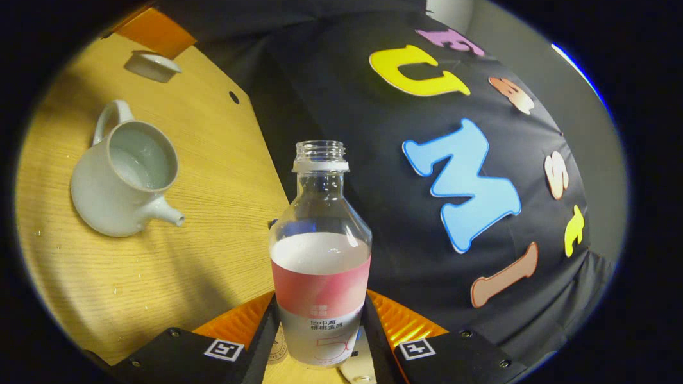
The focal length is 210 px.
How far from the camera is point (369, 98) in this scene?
21.46 inches

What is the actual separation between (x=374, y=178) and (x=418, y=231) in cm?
18.6

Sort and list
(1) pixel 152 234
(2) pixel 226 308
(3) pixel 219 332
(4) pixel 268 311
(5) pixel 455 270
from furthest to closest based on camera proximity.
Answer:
(5) pixel 455 270 → (2) pixel 226 308 → (1) pixel 152 234 → (4) pixel 268 311 → (3) pixel 219 332

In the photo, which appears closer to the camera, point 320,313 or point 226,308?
point 320,313

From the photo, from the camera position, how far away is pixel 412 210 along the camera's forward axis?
1.587ft

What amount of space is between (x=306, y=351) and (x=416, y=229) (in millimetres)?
438

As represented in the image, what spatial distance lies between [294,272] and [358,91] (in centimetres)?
61.9

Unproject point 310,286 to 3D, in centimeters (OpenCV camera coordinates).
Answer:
(-1.3, 4.6, 7.9)

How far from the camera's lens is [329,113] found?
1.826 feet

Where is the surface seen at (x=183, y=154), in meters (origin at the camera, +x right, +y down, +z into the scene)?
(-0.232, -0.071, 0.233)

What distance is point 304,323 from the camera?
0.08 m

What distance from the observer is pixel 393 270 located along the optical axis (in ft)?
1.54

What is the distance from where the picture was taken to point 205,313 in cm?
13.8

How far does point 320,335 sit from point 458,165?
0.54 meters

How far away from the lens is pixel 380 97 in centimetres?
54.1

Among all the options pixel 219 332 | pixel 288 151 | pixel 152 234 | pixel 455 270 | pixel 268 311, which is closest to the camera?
pixel 219 332

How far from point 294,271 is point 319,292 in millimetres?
15

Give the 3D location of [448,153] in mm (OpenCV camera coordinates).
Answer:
(291, -121, 489)

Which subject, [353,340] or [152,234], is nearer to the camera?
[353,340]

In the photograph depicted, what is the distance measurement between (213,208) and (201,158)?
0.338ft

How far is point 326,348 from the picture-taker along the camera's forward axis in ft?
0.29

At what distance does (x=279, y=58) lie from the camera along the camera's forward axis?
559 millimetres

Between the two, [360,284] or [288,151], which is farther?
[288,151]
